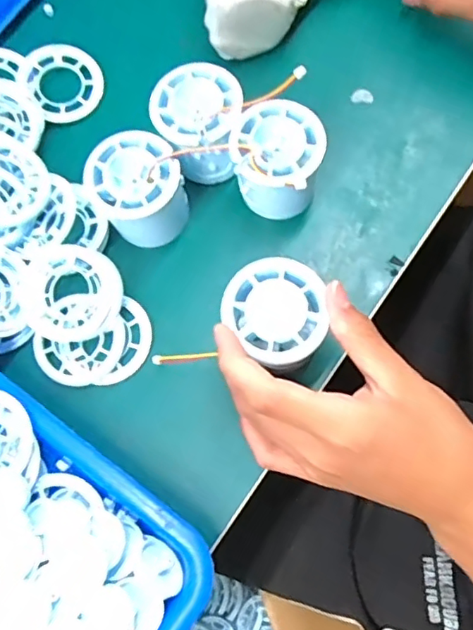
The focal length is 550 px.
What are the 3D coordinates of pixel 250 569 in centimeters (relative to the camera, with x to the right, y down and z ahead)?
(1.4, 25.4, 54.9)

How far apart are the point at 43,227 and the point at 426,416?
266mm

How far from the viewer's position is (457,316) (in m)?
0.490

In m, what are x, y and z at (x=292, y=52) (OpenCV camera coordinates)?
(0.040, -0.187, 0.394)

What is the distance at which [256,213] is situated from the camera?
369 mm

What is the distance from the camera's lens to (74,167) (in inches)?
15.58

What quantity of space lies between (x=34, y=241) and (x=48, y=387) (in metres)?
0.096

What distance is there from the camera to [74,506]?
307 millimetres

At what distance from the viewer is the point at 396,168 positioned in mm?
370

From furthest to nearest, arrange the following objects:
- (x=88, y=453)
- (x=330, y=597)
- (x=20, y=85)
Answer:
(x=330, y=597) > (x=20, y=85) > (x=88, y=453)

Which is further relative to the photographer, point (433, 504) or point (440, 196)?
point (440, 196)

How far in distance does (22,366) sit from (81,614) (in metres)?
0.149

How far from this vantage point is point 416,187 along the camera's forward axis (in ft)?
1.194

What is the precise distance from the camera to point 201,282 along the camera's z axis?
36.1 cm

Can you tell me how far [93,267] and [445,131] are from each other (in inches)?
9.94

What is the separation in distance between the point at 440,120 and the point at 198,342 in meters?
0.226

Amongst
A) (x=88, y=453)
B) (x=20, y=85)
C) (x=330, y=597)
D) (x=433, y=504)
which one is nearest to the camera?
(x=433, y=504)

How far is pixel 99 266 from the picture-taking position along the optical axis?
1.145ft

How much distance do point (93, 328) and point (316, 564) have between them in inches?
14.18

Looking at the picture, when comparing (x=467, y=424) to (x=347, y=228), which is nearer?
(x=467, y=424)

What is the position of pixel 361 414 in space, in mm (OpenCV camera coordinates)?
(60, 47, 260)

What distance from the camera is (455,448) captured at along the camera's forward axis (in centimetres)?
27.3
